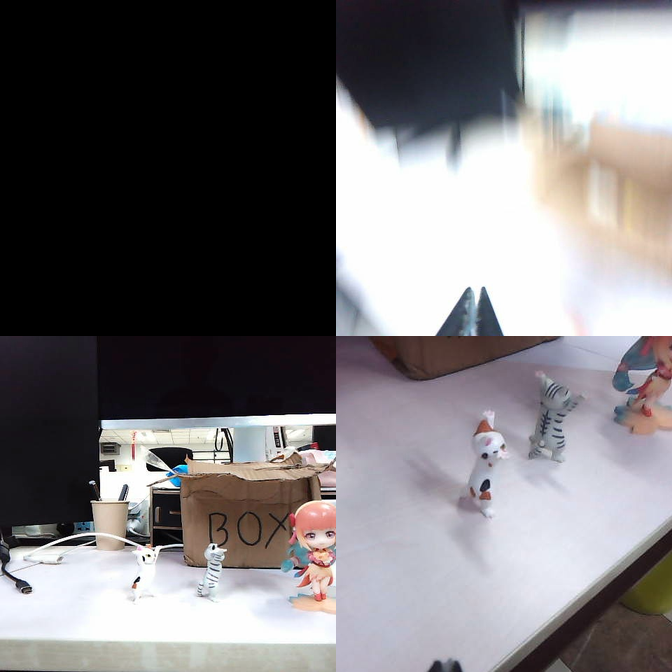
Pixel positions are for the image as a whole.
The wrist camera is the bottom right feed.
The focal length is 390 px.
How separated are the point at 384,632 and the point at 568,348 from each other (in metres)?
0.34

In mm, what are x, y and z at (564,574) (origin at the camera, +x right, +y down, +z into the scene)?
(34, 39, 219)

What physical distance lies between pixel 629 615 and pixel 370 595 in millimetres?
815

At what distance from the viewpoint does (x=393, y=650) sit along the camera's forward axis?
0.593ft

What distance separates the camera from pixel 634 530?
24.6 centimetres

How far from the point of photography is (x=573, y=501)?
0.26 m

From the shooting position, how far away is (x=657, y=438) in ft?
1.03

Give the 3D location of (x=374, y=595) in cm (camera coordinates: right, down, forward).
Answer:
(-6.7, 4.7, 20.0)

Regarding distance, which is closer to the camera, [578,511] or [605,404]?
[578,511]

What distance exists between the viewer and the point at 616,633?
870mm

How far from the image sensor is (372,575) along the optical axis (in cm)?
20.8

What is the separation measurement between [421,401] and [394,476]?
0.299ft

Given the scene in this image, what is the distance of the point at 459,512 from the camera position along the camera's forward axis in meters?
0.24

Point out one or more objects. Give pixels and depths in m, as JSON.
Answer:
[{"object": "doll", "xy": [659, 359], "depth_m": 0.285}]

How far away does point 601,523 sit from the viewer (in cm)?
24.8

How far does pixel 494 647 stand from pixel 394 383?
24.8 centimetres

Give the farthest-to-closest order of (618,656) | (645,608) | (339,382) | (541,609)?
(645,608), (618,656), (339,382), (541,609)

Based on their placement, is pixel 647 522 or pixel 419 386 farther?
pixel 419 386
